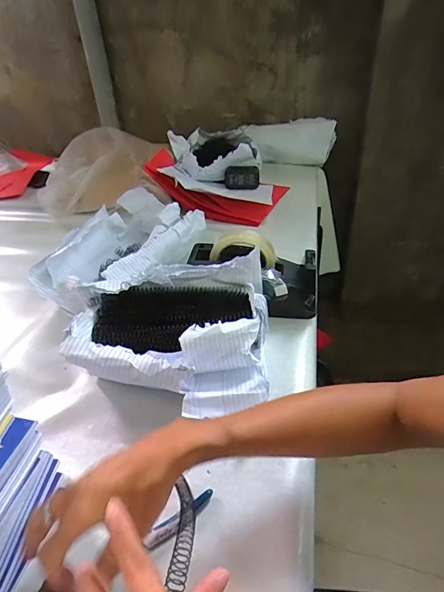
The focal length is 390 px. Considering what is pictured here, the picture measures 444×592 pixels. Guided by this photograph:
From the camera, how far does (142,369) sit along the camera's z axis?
0.45 meters

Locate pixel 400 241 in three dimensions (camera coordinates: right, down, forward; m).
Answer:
(0.613, -0.187, 1.321)

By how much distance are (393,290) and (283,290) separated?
3.245ft

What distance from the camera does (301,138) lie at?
3.476 ft

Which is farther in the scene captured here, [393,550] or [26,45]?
[26,45]

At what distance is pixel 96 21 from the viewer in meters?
1.12

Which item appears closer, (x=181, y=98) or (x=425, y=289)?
(x=181, y=98)

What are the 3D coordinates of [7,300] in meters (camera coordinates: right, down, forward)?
(-0.421, 0.009, 0.756)

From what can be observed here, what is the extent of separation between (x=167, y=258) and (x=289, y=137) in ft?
2.06

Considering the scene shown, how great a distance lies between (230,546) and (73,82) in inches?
54.05

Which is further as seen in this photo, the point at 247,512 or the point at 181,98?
the point at 181,98

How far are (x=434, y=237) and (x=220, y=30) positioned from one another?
3.025 feet

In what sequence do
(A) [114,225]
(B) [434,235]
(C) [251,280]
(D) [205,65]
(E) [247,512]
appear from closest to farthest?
(E) [247,512] < (C) [251,280] < (A) [114,225] < (D) [205,65] < (B) [434,235]

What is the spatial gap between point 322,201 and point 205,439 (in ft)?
3.46

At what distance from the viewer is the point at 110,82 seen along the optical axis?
1.22 m

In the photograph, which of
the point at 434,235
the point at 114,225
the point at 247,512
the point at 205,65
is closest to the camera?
the point at 247,512

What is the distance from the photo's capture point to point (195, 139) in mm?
1140

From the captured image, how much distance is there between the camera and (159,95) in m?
1.20

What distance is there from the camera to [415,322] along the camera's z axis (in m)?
1.42

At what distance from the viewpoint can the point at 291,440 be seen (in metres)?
0.34

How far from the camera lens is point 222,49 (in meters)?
0.97

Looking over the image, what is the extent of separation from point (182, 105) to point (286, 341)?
913mm

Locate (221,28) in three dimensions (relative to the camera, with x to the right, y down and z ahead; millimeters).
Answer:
(-1, -648, 932)
